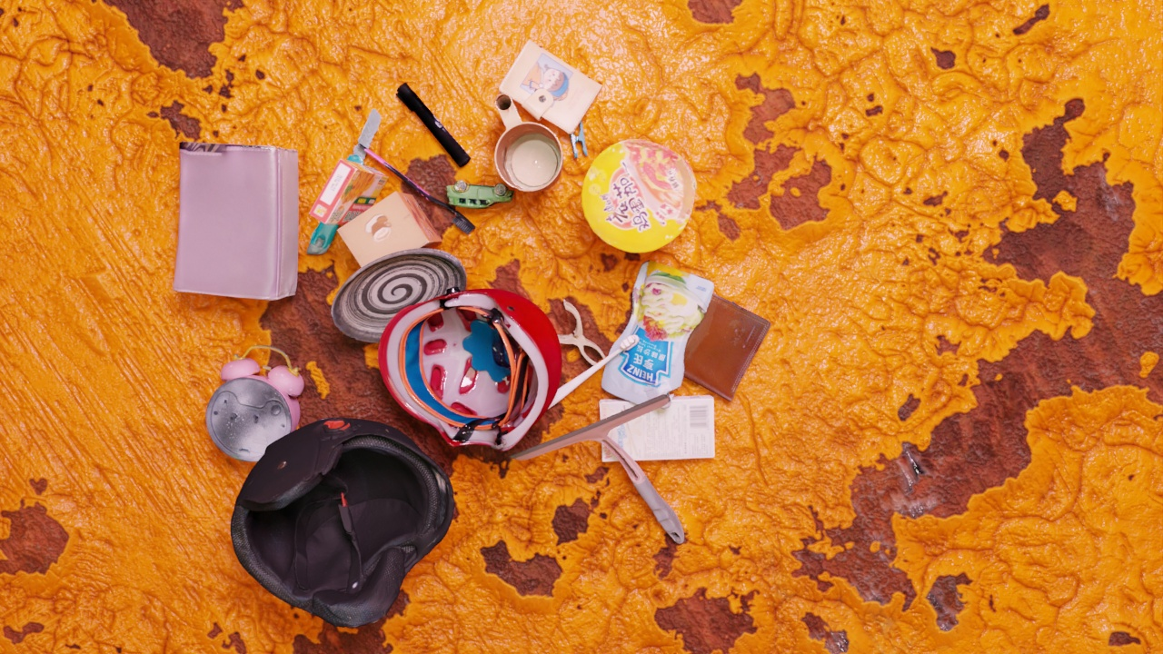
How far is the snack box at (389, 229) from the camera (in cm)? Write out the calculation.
Endpoints: (355, 258), (424, 212)
Actual size: about 11.0 cm
Size in pixels = sqrt((424 - 355)^2 + (258 - 212)^2) = 83 px
Focal length: about 830 px
Distance from the camera = focal length * actual size / size in pixels = 830 * 11.0 / 83 = 110.0 cm
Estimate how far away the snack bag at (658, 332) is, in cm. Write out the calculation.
Endpoints: (680, 270), (633, 402)
Actual size: about 18.8 cm
Size in pixels = sqrt((680 - 633)^2 + (402 - 270)^2) = 140 px
Distance from the camera = focal length * actual size / size in pixels = 830 * 18.8 / 140 = 111.5 cm
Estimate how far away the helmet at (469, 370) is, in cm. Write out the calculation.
Endpoints: (379, 368), (562, 367)
Actual size: about 23.9 cm
Size in pixels = sqrt((562 - 379)^2 + (368 - 367)^2) = 183 px
Distance from the camera = focal length * actual size / size in pixels = 830 * 23.9 / 183 = 108.4 cm
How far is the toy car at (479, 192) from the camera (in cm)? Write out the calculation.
Endpoints: (446, 192), (512, 198)
Actual size: about 8.8 cm
Size in pixels = sqrt((512 - 446)^2 + (198 - 192)^2) = 66 px
Distance from the camera = focal length * actual size / size in pixels = 830 * 8.8 / 66 = 110.7 cm
